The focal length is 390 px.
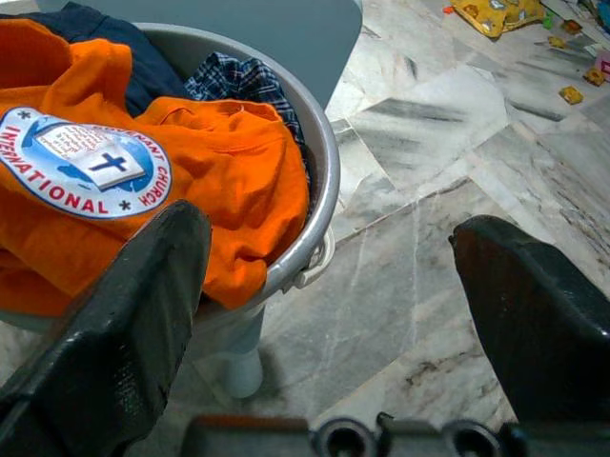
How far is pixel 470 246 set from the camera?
94 mm

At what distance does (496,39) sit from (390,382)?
1390mm

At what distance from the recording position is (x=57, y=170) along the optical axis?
0.571 ft

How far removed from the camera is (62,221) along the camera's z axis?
0.576 feet

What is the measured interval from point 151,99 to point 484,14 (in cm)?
159.7

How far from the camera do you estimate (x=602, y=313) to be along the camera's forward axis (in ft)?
0.196

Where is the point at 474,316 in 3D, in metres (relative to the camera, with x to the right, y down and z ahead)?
(0.041, 0.022, 0.093)

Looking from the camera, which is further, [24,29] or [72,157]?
[24,29]

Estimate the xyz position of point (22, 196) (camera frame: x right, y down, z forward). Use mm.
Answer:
(-121, -13, 166)

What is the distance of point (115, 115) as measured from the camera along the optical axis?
266mm

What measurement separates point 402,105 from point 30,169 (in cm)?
119.9

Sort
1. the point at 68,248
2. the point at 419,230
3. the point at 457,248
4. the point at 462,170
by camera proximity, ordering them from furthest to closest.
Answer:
the point at 462,170 → the point at 419,230 → the point at 68,248 → the point at 457,248

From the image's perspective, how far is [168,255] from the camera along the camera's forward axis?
0.237 feet

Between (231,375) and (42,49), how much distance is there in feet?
1.924

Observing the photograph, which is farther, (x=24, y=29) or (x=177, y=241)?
(x=24, y=29)

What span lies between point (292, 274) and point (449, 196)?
2.986 ft

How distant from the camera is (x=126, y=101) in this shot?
1.006ft

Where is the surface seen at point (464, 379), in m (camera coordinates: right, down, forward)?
(0.347, 0.332, 0.829)

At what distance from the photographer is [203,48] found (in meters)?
0.391

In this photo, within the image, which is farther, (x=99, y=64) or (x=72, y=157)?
(x=99, y=64)

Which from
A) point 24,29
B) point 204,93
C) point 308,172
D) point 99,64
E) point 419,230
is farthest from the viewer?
point 419,230

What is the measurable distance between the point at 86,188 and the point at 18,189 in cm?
2.5

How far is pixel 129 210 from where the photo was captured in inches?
7.34
